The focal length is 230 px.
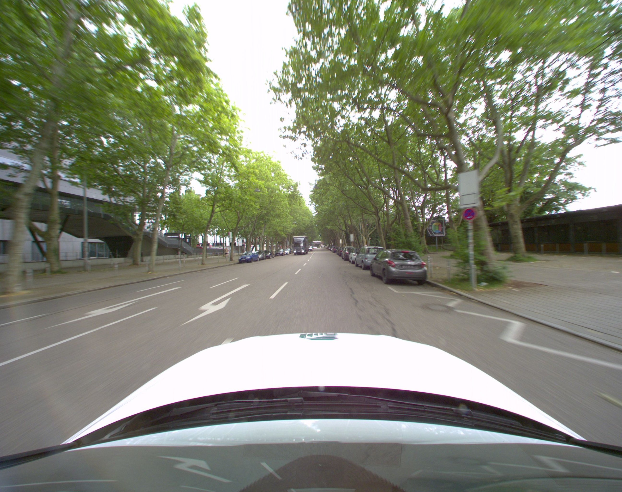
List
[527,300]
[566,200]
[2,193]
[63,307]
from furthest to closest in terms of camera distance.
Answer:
[566,200]
[2,193]
[63,307]
[527,300]

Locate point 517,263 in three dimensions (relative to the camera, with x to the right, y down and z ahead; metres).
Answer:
(12.05, 1.09, 13.88)

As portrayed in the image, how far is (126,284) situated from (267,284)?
8.60m

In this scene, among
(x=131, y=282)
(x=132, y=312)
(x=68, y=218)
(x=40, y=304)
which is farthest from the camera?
(x=68, y=218)

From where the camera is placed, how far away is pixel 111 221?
24.2 meters

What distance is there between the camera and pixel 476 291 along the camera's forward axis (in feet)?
24.7

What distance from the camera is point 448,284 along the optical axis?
8841 millimetres

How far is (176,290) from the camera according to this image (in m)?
9.16

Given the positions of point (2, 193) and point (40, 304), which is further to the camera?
point (2, 193)

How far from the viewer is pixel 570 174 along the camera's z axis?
26.9 m

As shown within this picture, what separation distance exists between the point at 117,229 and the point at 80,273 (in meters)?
15.0

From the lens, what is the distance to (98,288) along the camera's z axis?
431 inches

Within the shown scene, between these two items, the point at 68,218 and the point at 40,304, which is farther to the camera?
the point at 68,218

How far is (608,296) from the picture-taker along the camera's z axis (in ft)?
19.8

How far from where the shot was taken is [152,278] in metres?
14.5

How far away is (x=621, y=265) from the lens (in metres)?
10.7

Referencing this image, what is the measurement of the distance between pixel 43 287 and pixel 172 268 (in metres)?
10.1

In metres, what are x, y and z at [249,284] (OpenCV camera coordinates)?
(-2.72, 1.62, 9.65)

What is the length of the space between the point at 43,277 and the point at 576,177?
51.8 m

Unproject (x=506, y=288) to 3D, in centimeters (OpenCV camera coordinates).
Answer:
(616, 140, 750)

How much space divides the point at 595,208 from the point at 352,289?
20044 mm

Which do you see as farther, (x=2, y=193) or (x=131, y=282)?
(x=2, y=193)

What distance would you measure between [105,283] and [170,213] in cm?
1497
